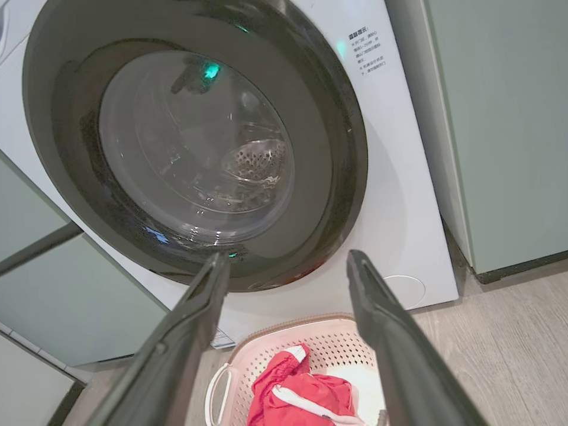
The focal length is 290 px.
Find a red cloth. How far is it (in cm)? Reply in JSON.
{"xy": [326, 389], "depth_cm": 47.5}
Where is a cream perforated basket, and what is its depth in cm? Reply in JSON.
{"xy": [342, 357], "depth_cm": 57.0}
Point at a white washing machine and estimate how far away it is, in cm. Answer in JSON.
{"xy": [205, 122], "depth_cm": 42.8}
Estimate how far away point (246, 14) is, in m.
0.294
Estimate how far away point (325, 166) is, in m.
0.386
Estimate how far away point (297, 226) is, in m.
0.454
